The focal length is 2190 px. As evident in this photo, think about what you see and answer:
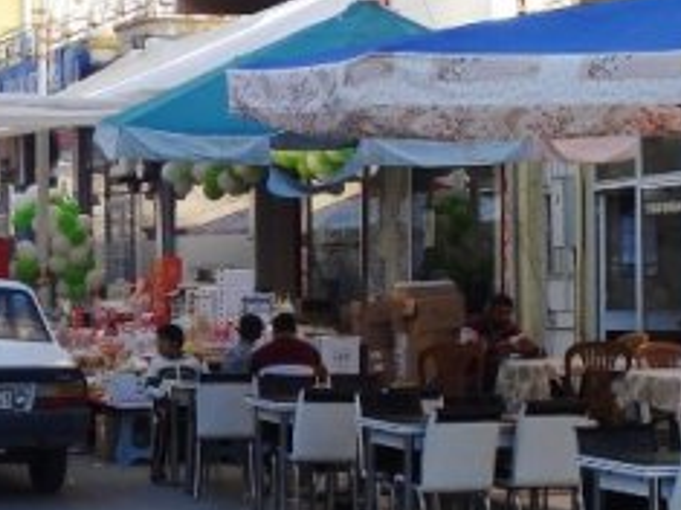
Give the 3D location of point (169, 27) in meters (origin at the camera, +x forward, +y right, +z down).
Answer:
(28.85, -2.26, -3.01)

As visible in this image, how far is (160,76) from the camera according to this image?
1944 centimetres

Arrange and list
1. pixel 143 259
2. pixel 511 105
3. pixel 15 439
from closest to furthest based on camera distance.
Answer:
pixel 511 105 < pixel 15 439 < pixel 143 259

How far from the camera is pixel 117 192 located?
35.9 metres

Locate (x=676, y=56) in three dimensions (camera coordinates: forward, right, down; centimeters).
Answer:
(1049, 158, -94)

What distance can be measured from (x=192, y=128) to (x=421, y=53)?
6276 mm

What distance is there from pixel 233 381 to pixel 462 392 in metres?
1.93

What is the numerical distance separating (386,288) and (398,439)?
6823 mm

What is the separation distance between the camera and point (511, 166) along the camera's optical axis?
22.9 m

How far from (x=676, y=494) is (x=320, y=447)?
15.9ft

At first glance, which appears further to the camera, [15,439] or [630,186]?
[630,186]

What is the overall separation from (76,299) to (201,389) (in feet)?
41.6

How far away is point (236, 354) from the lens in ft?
57.6

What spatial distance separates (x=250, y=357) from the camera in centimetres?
1686

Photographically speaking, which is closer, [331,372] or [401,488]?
[401,488]

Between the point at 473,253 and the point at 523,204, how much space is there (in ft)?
4.62

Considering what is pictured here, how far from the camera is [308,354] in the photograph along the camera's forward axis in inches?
641

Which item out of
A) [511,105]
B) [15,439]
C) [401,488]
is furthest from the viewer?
[15,439]

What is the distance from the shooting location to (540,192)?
22591mm

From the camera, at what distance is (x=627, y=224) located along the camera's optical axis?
2171 cm

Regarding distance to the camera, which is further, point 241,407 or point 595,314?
point 595,314

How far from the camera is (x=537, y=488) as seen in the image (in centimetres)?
1338

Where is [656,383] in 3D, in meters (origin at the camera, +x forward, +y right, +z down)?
(16.18, 2.28, 0.93)
